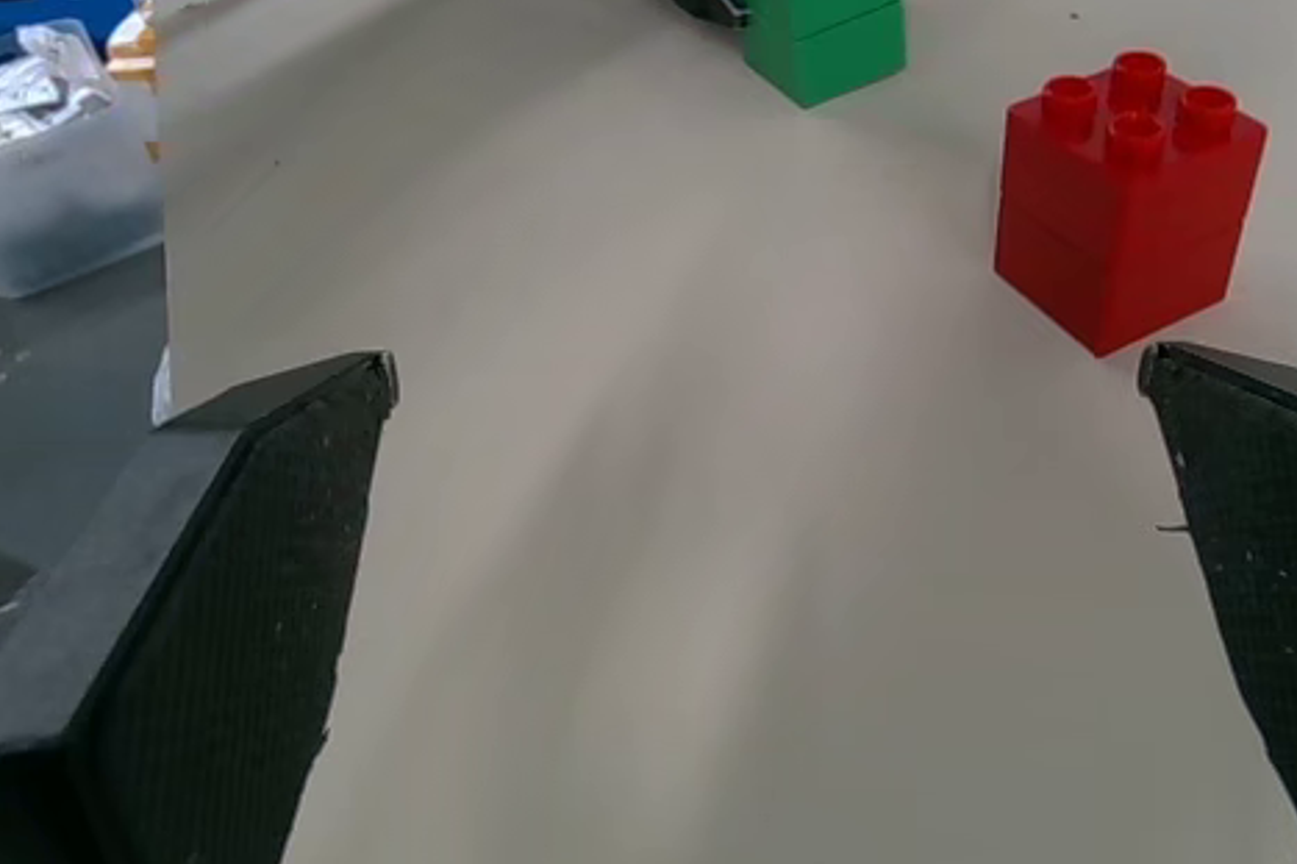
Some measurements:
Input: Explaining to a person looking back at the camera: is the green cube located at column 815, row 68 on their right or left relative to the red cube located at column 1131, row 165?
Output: right
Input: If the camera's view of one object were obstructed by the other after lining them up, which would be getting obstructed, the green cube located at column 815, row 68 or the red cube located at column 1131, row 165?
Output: the green cube
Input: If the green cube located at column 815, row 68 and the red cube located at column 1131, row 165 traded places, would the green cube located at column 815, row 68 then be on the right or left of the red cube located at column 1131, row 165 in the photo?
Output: right
